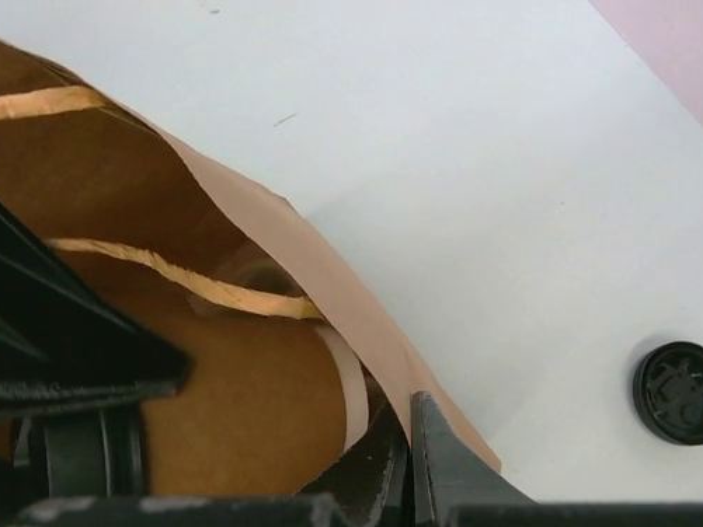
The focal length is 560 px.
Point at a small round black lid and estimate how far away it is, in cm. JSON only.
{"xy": [684, 393], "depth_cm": 49.2}
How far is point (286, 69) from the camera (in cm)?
53.7
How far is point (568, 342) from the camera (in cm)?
50.1
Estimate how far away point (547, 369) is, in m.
0.490
